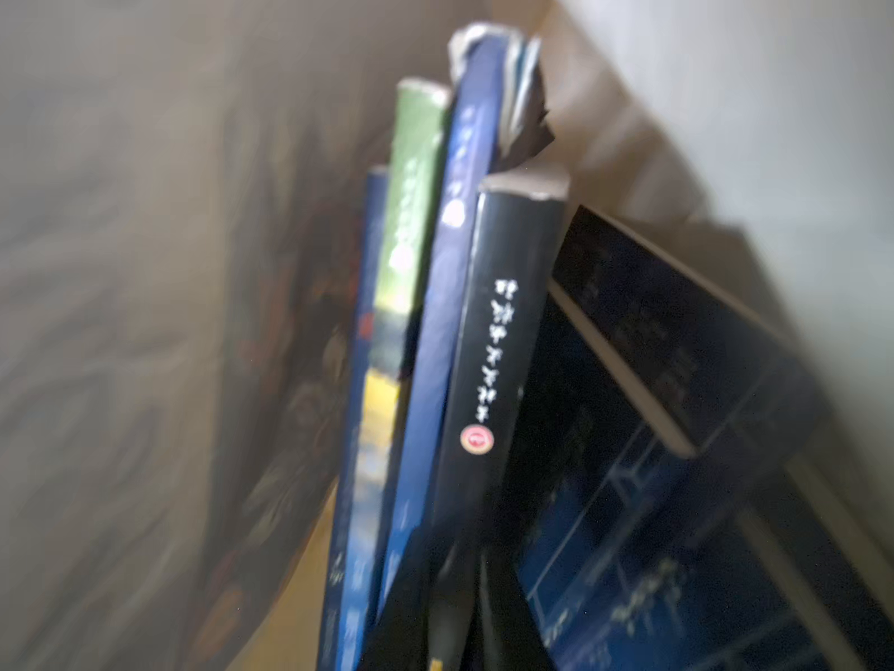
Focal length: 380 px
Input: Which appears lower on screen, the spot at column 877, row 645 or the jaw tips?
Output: the spot at column 877, row 645
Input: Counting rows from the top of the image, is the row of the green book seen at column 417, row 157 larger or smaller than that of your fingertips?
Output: smaller
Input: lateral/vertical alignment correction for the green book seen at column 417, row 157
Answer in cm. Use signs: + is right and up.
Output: -0.7, +8.4
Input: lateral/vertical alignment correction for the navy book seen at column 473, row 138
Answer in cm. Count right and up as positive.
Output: +0.3, +8.7
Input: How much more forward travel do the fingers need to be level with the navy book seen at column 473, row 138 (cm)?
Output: 0.8
